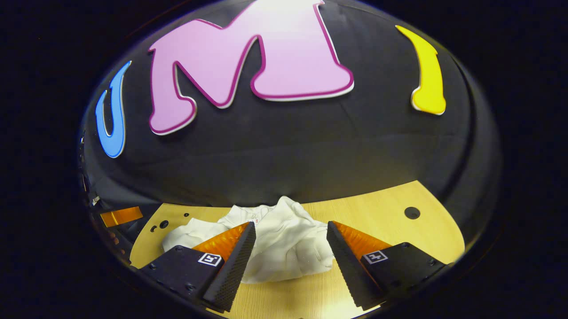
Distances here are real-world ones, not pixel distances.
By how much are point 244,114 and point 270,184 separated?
191 mm

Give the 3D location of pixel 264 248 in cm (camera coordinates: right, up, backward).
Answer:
(-4.7, -22.1, -27.1)

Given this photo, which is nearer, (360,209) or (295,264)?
(295,264)

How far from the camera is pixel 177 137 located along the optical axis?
21.9 cm

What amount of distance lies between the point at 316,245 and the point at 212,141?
0.321 metres

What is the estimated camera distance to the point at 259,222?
0.345 m

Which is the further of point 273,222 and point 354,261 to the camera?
point 273,222

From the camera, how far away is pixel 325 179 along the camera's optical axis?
1.074 feet

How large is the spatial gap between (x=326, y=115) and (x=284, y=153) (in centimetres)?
11.3

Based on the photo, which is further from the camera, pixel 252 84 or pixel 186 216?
pixel 186 216

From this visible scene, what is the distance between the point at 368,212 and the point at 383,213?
4.6 centimetres

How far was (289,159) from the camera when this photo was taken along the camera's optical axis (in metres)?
0.283

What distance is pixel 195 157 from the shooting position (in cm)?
25.9

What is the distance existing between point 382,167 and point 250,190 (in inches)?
13.87

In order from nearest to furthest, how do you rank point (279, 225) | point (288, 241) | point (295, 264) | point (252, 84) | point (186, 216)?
point (252, 84) < point (295, 264) < point (288, 241) < point (279, 225) < point (186, 216)

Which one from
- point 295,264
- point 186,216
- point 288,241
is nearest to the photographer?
point 295,264

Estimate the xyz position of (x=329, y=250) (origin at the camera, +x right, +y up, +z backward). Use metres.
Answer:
(0.093, -0.209, -0.237)

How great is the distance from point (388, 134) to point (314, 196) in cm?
26.0

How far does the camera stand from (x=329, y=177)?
0.324 metres

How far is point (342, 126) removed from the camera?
0.778ft

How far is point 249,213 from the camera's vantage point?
384mm

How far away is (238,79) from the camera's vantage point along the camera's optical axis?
0.550 feet

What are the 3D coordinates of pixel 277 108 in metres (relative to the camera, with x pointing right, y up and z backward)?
(-0.011, 0.099, -0.211)
